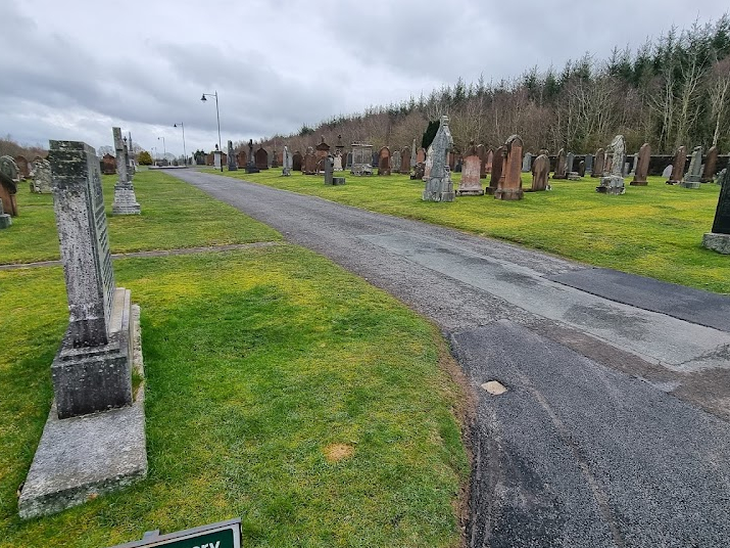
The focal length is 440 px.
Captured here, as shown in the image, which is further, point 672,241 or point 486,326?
point 672,241

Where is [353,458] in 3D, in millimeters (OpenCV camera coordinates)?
(-64, 1204, 2816)

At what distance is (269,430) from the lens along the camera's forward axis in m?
3.09

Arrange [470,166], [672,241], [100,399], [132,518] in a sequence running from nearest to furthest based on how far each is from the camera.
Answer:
[132,518], [100,399], [672,241], [470,166]

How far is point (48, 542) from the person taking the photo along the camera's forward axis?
2214 millimetres

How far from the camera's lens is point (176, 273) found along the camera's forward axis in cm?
706

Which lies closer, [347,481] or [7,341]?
[347,481]

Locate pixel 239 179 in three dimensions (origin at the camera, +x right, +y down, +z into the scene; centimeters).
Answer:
(-929, -705, 3330)

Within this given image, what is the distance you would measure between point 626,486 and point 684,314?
4006 mm

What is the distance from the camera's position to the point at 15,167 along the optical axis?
2123 cm

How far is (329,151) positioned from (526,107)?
2822 cm

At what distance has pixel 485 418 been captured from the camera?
135 inches

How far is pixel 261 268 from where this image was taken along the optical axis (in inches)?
290

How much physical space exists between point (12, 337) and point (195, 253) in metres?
4.25

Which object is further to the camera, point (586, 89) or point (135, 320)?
point (586, 89)

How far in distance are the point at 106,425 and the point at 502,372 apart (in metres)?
3.28

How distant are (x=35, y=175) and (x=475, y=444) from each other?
74.3 ft

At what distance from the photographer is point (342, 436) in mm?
3047

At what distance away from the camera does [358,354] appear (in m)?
4.27

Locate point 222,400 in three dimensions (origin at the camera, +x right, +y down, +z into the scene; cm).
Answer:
(-111, 100, 346)

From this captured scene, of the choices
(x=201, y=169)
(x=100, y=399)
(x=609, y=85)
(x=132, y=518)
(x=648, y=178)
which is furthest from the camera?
(x=201, y=169)

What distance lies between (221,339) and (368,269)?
3.57 metres

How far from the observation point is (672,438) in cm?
312
